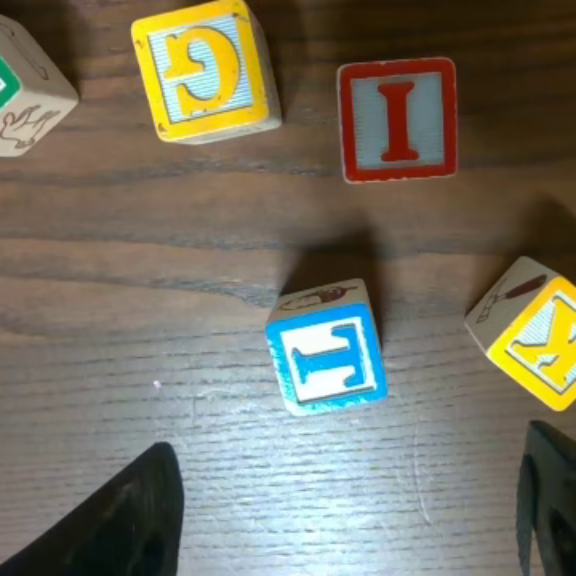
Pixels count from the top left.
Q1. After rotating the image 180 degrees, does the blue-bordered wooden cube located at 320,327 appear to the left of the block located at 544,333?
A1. No.

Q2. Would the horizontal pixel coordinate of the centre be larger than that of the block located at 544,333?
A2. No.

